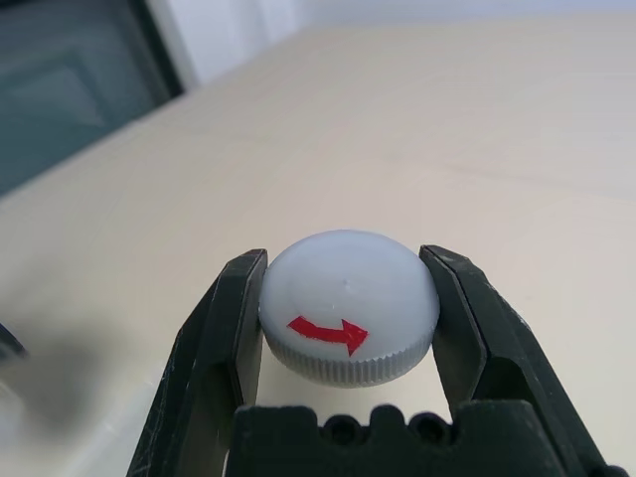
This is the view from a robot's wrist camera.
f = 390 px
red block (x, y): Not visible.
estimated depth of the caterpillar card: Not in this picture.
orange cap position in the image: No orange cap in this image.
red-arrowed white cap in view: Yes.
